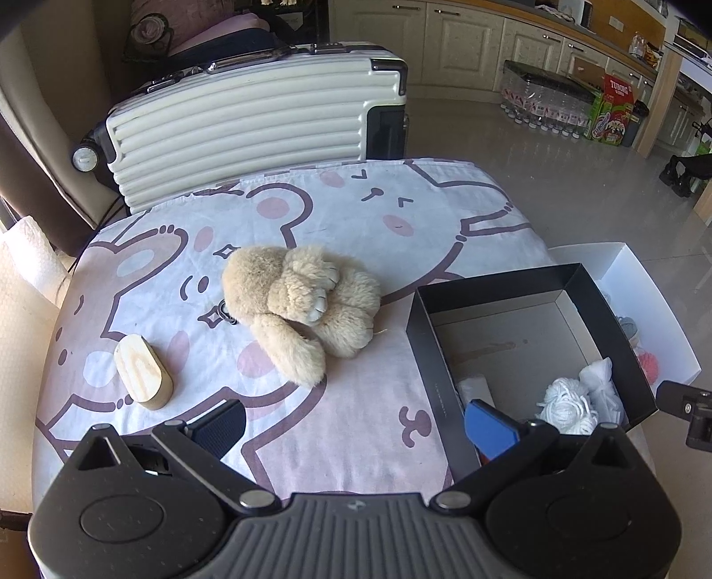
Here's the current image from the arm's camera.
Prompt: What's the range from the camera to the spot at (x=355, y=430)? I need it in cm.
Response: 27.6

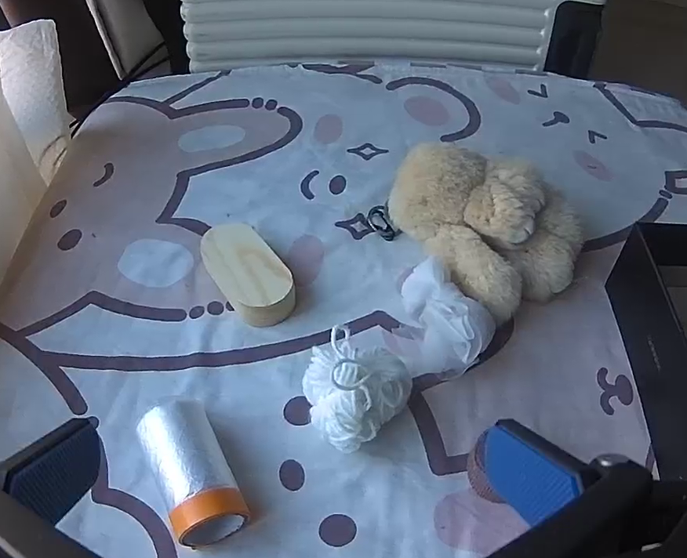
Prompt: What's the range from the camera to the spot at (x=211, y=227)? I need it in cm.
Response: 44.5

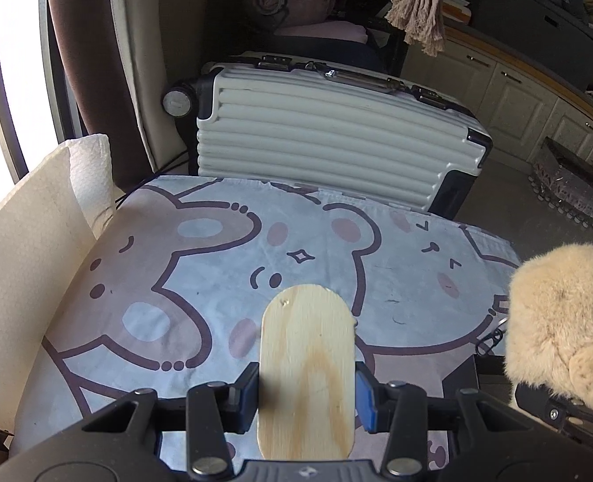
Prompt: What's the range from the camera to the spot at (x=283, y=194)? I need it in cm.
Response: 53.5

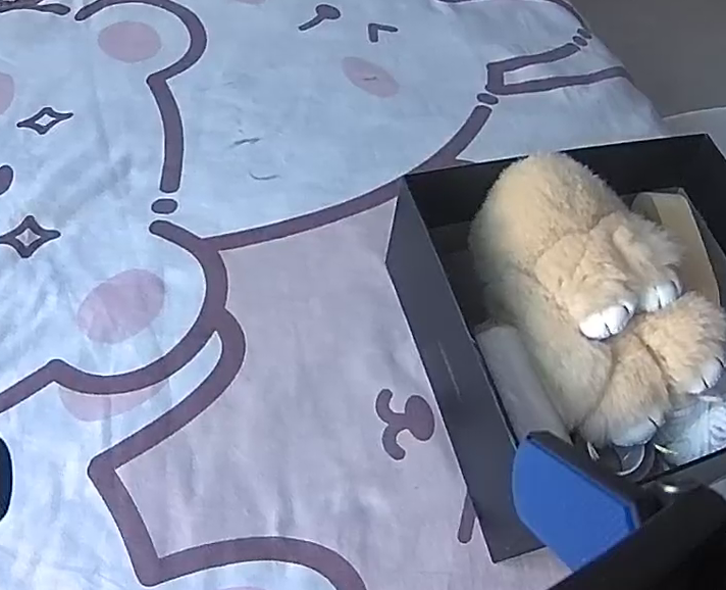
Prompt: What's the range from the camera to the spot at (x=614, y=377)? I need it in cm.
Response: 32.6

